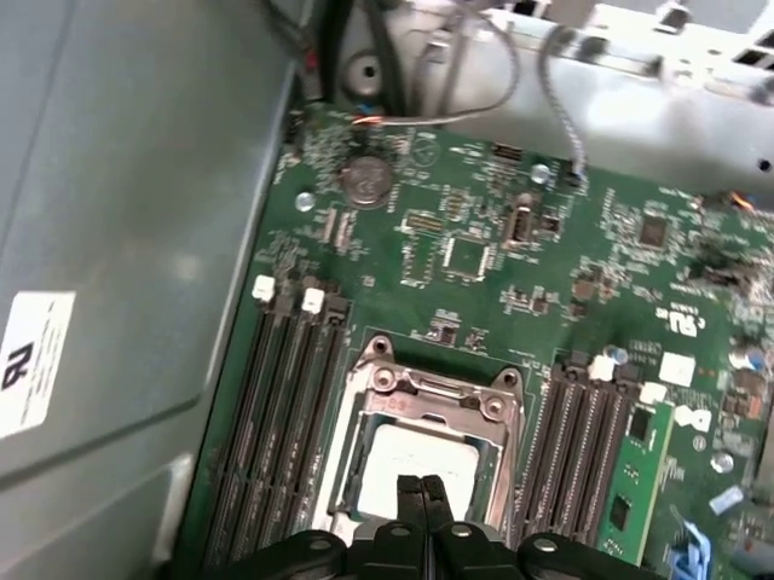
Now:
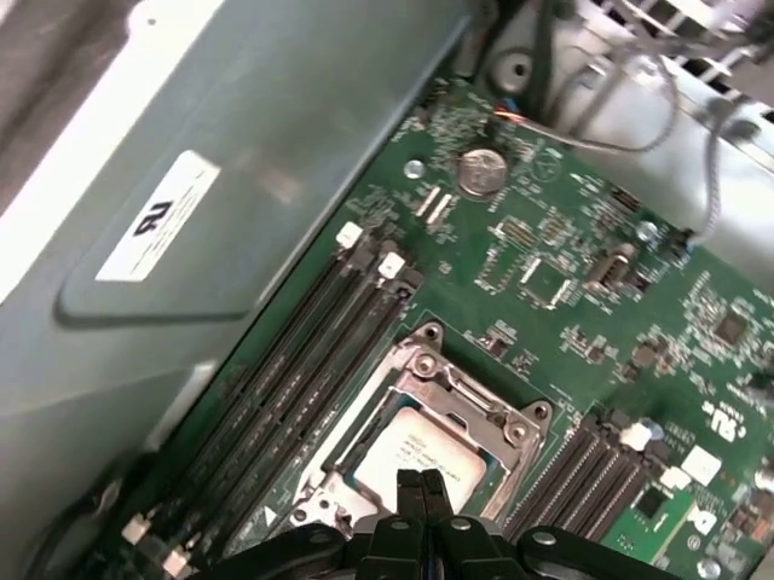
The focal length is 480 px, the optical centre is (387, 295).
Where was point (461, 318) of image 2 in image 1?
[402, 321]
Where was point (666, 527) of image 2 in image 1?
[658, 443]
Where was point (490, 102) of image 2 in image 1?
[351, 112]
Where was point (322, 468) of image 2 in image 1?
[328, 513]
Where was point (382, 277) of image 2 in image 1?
[310, 314]
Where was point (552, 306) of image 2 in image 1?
[481, 277]
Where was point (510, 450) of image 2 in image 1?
[494, 426]
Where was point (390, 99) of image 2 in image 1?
[254, 147]
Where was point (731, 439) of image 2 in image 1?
[694, 333]
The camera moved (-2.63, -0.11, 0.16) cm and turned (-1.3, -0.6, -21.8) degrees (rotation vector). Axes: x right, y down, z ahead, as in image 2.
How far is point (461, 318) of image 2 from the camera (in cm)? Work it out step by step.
In image 1: (402, 321)
Lens distortion: small
Corrected for the turn = (402, 321) rotated by (1.3, 0.6, 21.8) degrees = (398, 315)
Parallax in x = 398 - 461 = -63 px
Pixels from centre = 398 - 387 = 11 px
Depth = (focal length * move right - pixels from centre * move ahead) / parallax = (480 * (-2.63) - 11 * 0.16) / (-63) = (-1262.4 - 1.76) / (-63) = -1264.16 / (-63) = 20.1 cm
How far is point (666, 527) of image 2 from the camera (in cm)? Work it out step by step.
In image 1: (658, 443)
Lens distortion: small
Corrected for the turn = (658, 443) rotated by (1.3, 0.6, 21.8) degrees = (590, 523)
Parallax in x = 590 - 666 = -76 px
Pixels from centre = 590 - 387 = 203 px
Depth = (focal length * move right - pixels from centre * move ahead) / parallax = (480 * (-2.63) - 203 * 0.16) / (-76) = (-1262.4 - 32.48) / (-76) = -1294.88 / (-76) = 17.0 cm
